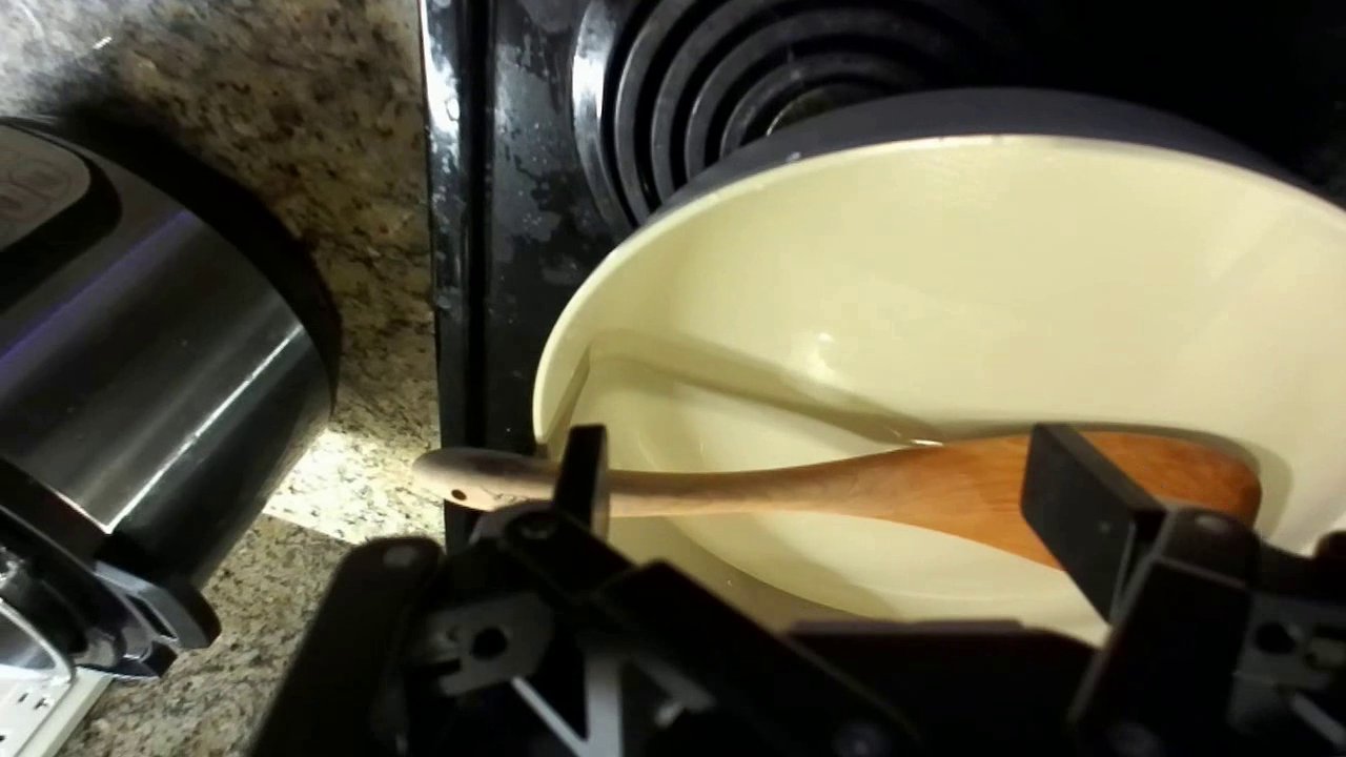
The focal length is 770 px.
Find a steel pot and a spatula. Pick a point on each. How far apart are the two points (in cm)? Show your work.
Steel pot: pixel (200, 346), depth ≈ 35.6 cm
Spatula: pixel (925, 484), depth ≈ 28.5 cm
Gap in the image plane ≈ 31.6 cm
Depth gap = 35.6 − 28.5 = 7.1 cm
Total distance = √(gap in the image plane² + depth gap²) = √(31.6² + 7.1²) = 32.4 cm
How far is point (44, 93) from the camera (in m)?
0.392
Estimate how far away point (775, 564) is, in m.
0.385
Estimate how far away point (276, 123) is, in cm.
36.9
